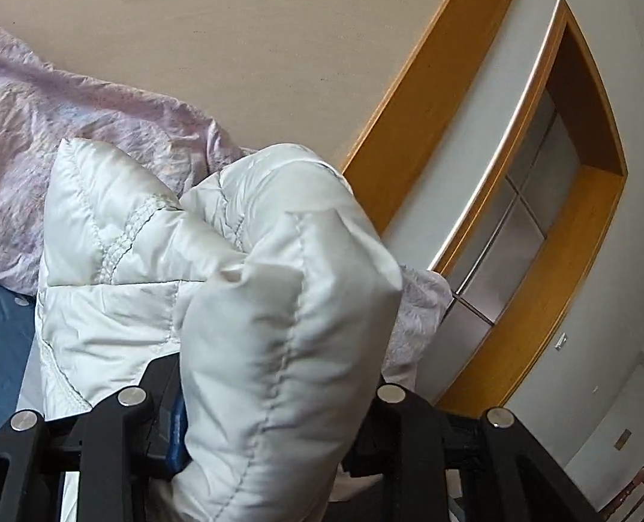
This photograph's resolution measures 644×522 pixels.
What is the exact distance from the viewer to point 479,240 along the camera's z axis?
1383mm

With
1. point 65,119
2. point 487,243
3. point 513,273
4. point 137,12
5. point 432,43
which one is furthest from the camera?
point 513,273

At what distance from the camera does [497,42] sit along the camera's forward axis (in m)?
0.714

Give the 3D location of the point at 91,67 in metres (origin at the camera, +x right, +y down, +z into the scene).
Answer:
(-0.349, -0.300, 0.430)

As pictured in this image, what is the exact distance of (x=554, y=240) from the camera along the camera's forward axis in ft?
5.033

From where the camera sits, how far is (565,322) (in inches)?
57.19

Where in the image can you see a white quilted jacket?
(265,299)

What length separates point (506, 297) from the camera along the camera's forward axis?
1.619 metres

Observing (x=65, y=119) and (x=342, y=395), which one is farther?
(x=65, y=119)

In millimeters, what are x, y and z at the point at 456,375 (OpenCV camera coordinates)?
(676, 566, 1677)

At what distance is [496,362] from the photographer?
1.556 metres

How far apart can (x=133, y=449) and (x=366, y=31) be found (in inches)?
28.64

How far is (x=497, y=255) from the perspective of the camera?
57.83 inches

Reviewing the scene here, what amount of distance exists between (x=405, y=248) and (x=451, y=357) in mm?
994

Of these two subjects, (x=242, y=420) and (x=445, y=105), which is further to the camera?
(x=445, y=105)

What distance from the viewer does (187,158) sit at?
0.462m

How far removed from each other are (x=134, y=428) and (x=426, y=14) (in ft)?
2.738

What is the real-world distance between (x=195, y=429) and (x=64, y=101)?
498 millimetres
